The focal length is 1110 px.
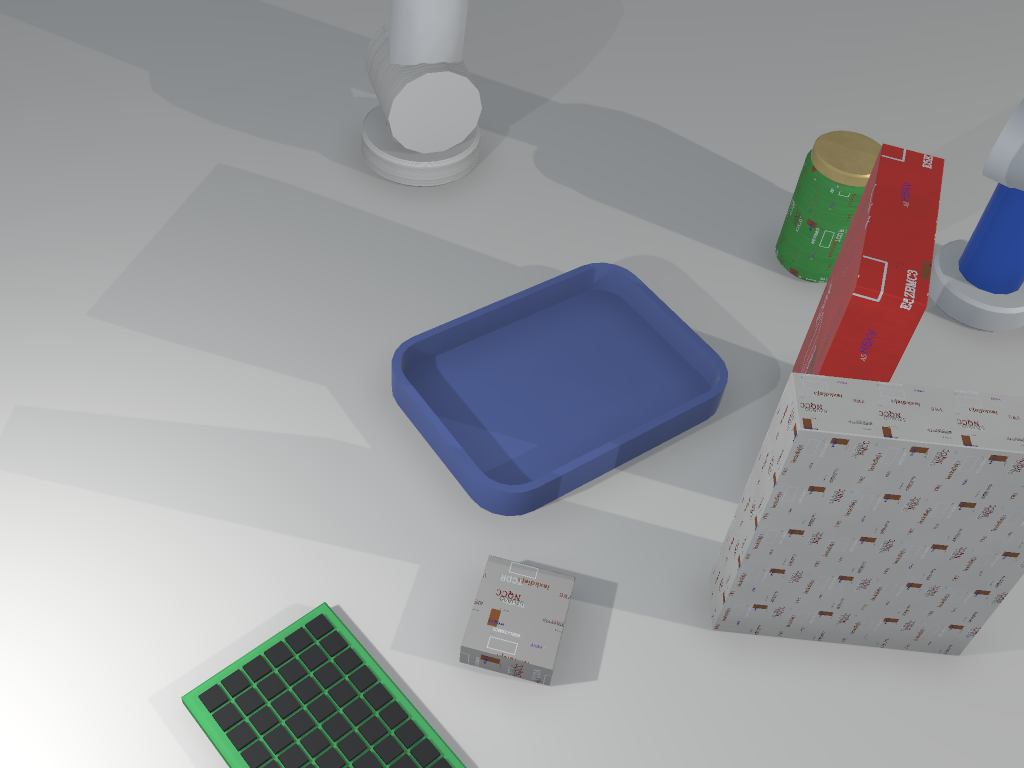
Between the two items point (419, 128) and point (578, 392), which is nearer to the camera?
point (578, 392)

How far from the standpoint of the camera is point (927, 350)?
3.809ft

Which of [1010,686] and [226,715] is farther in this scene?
[1010,686]

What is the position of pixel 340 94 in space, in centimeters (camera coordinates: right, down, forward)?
(-21.3, -35.9, 138.0)

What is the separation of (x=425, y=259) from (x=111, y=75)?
0.502 meters

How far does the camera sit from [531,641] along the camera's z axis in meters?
0.866

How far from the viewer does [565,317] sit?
3.757ft

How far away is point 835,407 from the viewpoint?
2.421 feet

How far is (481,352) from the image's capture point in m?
1.103

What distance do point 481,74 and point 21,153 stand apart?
0.563 metres

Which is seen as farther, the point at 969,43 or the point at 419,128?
the point at 969,43

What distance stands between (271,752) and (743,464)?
19.44 inches

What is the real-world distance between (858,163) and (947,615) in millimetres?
473

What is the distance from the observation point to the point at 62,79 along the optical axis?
135.3 centimetres

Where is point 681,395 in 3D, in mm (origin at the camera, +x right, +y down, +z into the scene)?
(166, 11, 1086)

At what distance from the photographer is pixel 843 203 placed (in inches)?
44.44

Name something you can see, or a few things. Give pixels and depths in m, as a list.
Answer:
- tray [555, 386]: 1.080 m
- jar [825, 203]: 1.137 m

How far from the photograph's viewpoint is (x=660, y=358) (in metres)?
1.117
